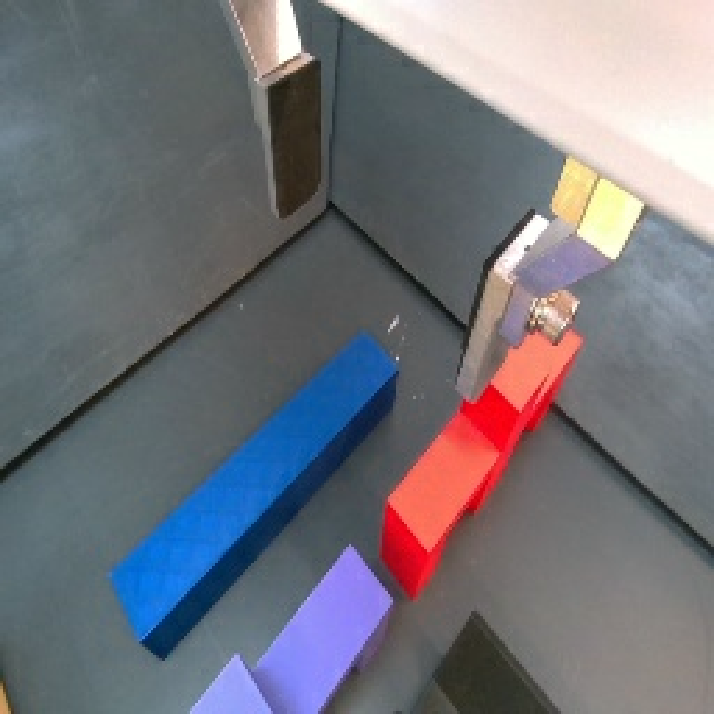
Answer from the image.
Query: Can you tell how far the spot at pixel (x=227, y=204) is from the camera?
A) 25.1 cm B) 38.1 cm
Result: B
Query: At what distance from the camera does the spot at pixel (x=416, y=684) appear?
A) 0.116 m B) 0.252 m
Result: B
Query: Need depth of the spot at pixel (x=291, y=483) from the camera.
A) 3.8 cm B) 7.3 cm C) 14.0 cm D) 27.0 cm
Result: D
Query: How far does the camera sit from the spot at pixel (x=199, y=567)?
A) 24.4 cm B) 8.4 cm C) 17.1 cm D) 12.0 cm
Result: A
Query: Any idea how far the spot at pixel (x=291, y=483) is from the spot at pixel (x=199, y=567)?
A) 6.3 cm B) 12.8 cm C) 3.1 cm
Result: A
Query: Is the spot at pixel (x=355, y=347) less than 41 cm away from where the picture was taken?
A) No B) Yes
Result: B
